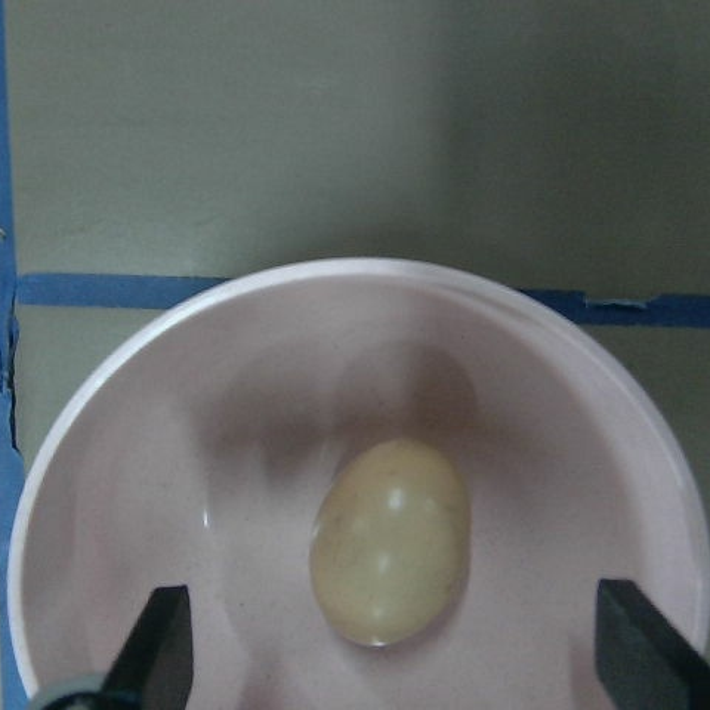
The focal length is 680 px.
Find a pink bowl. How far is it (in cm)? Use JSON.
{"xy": [185, 469], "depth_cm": 19.7}
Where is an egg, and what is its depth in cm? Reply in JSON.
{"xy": [388, 561], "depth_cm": 17.6}
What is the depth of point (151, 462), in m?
0.186
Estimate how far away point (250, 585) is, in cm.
20.9
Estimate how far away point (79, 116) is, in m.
0.195
